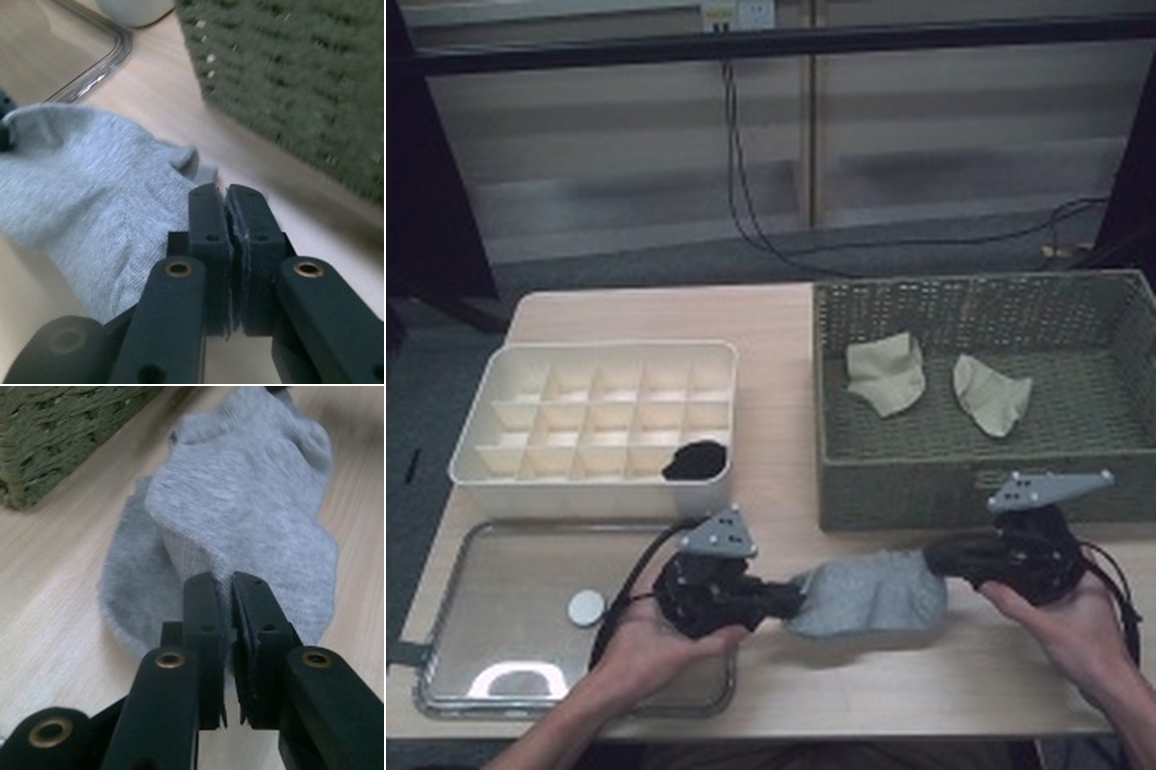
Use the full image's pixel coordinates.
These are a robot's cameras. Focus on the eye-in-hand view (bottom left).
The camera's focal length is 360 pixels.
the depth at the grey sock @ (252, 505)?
Around 13.2 centimeters
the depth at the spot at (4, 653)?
Around 13.1 centimeters
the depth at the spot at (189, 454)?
Around 14.3 centimeters
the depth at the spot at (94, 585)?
Around 15.4 centimeters
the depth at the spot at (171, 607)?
Around 13.4 centimeters
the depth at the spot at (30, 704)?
Around 12.4 centimeters
